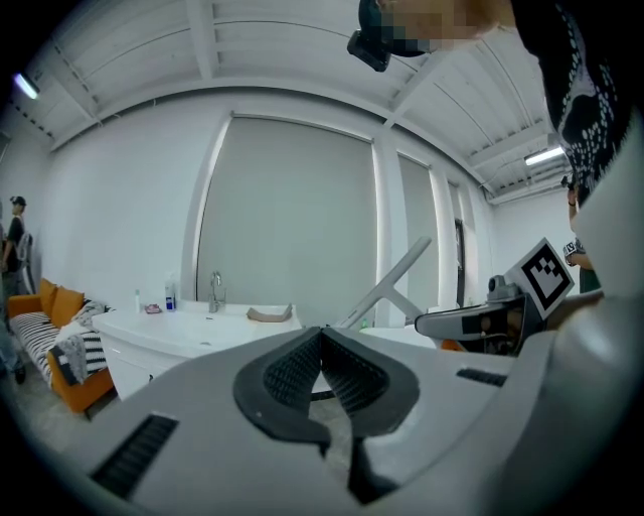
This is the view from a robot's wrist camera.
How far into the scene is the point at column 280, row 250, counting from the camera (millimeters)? 1152 mm.
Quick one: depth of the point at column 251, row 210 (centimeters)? 111.1 cm.
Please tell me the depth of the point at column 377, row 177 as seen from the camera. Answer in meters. 1.438 m.
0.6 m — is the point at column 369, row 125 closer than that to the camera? Nope.
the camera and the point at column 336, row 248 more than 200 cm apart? Nope.
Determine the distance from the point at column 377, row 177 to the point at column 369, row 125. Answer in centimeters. 63.4 cm.
